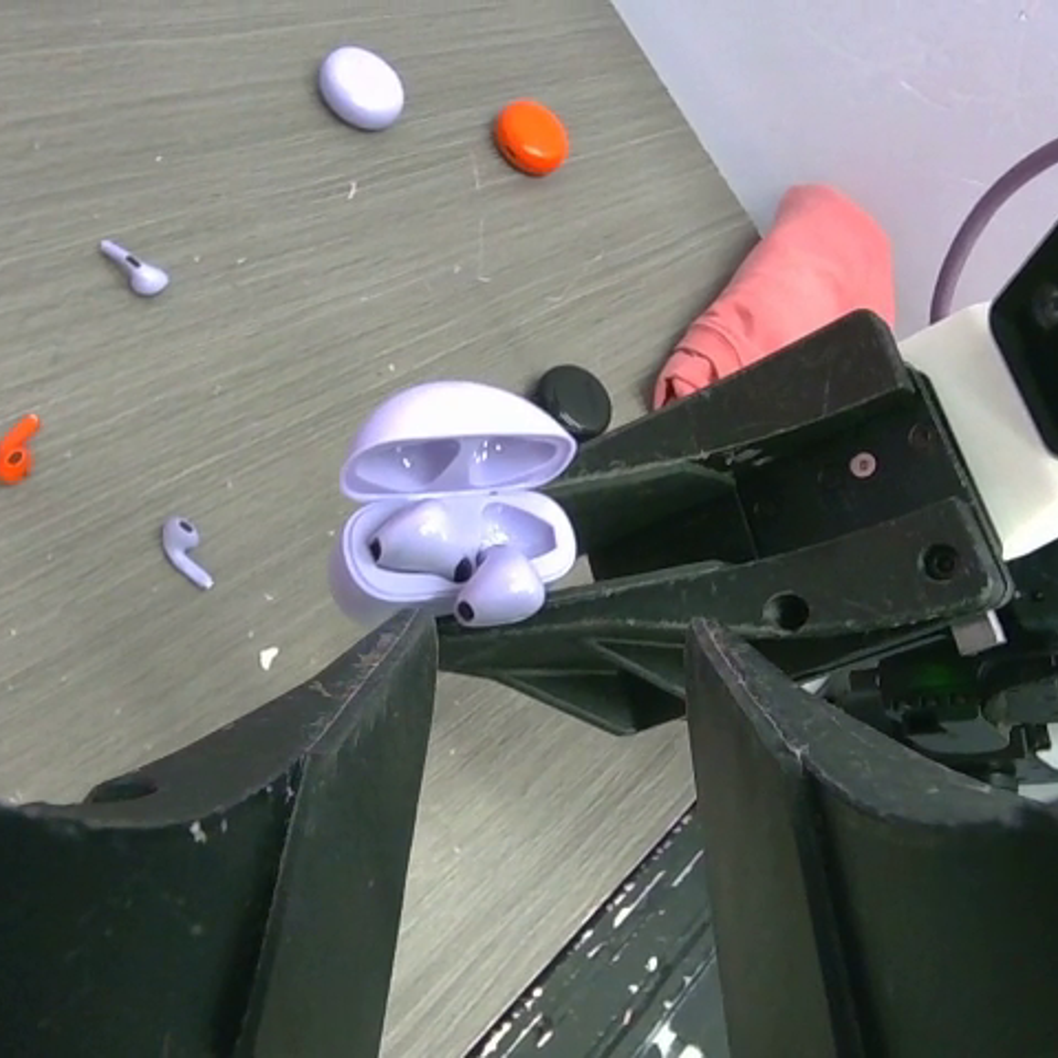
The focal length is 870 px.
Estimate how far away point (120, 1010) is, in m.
0.051
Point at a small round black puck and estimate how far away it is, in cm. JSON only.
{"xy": [571, 391], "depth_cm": 50.5}
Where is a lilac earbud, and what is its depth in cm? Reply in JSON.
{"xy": [503, 594], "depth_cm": 16.0}
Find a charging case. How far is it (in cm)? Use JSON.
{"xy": [468, 446], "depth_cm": 16.1}
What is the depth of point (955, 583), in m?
0.175
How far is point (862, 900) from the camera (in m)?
0.060
